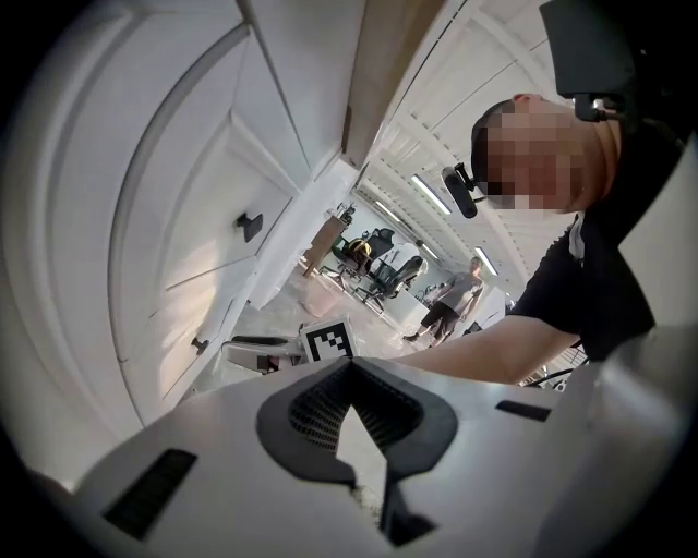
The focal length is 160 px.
Q1. Less than 3 m from the camera: is that where pixel (358,265) is?
A1. yes

Q2. Taking depth into account, what's the distance between pixel (428,185) and pixel (375,298)? (Unit: m) Number only.
A2. 2.8

Q3. dist pixel (291,247) to pixel (434,237)? (Unit: m) Number only.
A3. 5.8

Q4. What's farther from the viewpoint: pixel (357,204) or pixel (375,298)?
A4. pixel (357,204)

Q5. Estimate how far from the lens pixel (291,247) is. (Unit: m) Number only.
A5. 0.8

